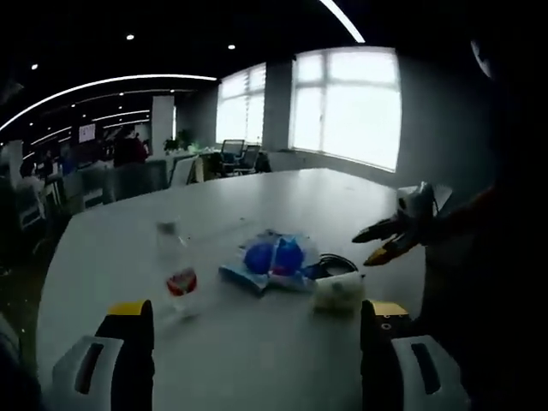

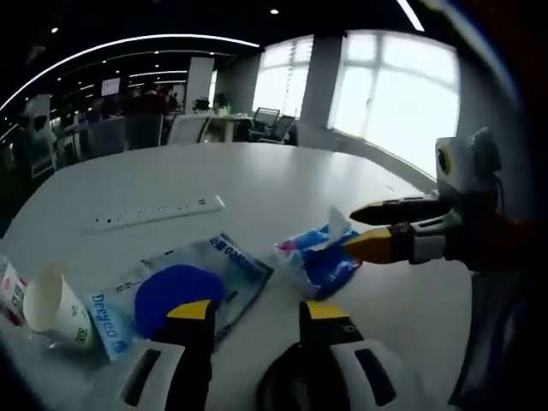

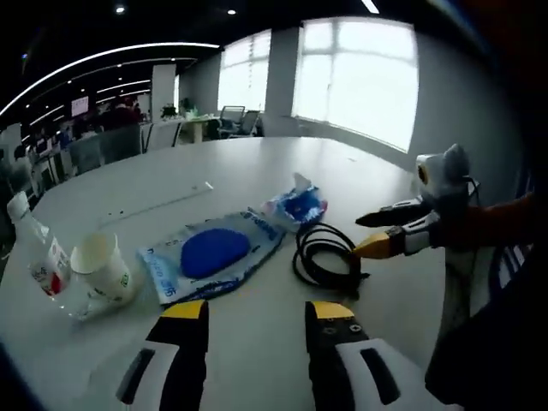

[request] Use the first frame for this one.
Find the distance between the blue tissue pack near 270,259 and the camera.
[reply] 0.384 m
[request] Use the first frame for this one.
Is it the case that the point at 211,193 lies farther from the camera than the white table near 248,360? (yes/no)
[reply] yes
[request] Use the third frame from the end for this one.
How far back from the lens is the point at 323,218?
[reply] 0.599 m
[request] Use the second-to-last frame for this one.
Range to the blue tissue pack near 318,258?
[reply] 0.229 m
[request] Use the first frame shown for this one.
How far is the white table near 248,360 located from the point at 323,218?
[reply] 0.495 m
